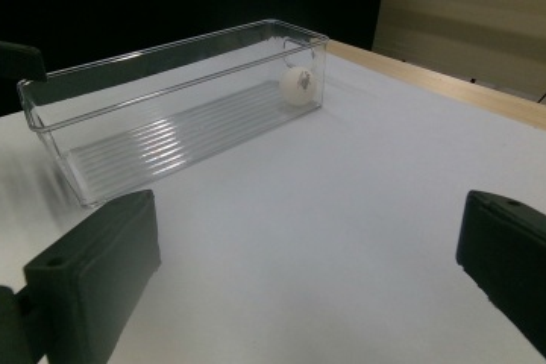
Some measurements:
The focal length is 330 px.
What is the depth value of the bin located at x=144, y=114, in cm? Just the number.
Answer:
24.0
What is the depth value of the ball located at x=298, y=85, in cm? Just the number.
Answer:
32.0
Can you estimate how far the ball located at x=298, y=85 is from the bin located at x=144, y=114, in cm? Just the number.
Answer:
14.8
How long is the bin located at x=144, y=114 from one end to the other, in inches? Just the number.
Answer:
9.7
